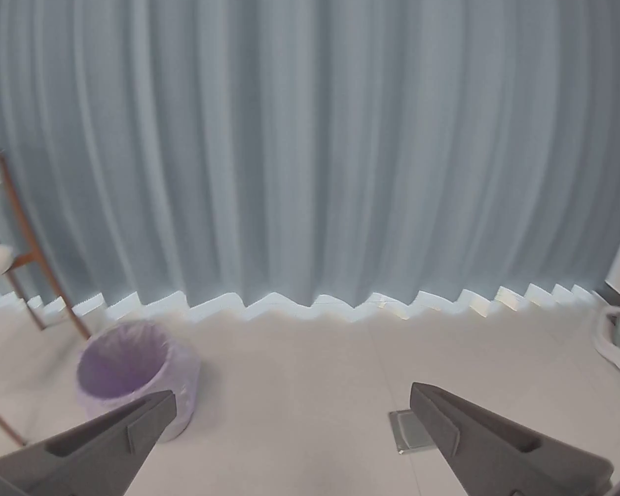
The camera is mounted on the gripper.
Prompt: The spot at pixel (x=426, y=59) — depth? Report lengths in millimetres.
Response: It's 570 mm away.

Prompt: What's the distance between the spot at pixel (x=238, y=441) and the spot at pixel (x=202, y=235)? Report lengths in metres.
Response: Around 0.621 m, point to point.

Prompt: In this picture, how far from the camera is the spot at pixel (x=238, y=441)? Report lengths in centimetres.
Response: That's 48.7 cm.

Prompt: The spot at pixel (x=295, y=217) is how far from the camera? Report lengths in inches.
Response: Somewhere near 30.2 in.

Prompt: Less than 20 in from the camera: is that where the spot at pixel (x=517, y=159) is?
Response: nope

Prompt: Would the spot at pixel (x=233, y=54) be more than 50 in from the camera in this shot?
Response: nope

